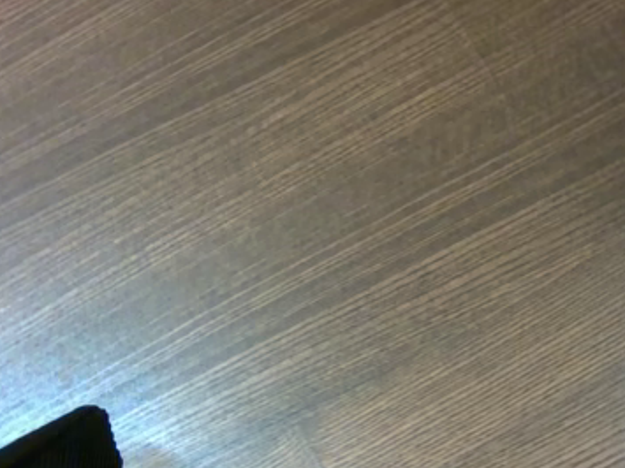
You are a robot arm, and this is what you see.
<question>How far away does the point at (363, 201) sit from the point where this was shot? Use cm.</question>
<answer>28.3</answer>
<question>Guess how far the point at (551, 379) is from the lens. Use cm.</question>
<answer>25.7</answer>
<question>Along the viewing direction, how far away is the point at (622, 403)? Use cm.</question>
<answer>24.9</answer>
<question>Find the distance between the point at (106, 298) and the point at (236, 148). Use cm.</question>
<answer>10.2</answer>
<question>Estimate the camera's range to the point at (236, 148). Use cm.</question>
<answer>30.0</answer>
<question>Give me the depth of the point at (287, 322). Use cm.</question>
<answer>28.8</answer>
